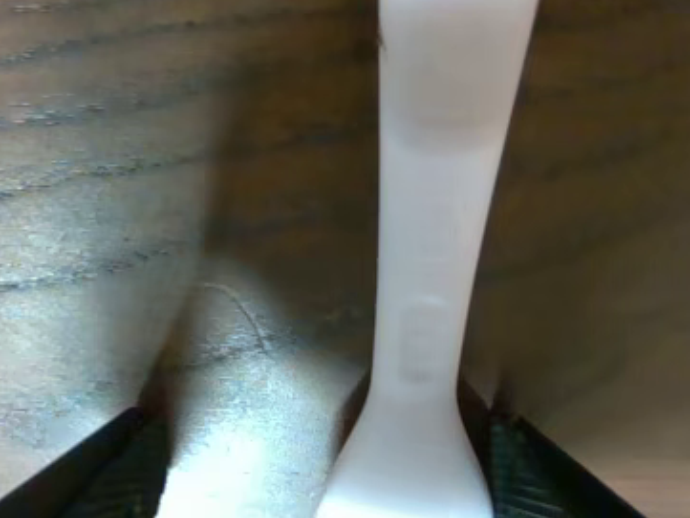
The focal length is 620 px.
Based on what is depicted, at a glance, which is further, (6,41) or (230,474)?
(230,474)

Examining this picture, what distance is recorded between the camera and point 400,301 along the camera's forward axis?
84 millimetres

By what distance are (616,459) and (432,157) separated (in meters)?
0.057

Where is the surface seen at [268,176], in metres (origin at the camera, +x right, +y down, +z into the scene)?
(-0.010, -0.011, 0.081)

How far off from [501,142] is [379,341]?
0.031m

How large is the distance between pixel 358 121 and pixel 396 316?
0.027 meters

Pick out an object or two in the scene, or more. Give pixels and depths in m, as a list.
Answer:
- white plastic utensil handle [432,276]: 0.082 m

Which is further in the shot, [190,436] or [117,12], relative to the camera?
[190,436]

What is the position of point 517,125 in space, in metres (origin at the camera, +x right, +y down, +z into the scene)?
(0.022, -0.017, 0.079)

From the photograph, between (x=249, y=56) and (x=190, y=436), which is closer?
(x=249, y=56)

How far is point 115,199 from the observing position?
0.268 ft

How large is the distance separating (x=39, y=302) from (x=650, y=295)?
0.282 feet

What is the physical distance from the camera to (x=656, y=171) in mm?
81

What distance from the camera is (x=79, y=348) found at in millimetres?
90

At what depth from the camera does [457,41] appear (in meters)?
0.072

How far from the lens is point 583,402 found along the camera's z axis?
94mm

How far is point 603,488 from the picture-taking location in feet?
0.237

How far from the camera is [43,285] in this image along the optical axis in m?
0.086
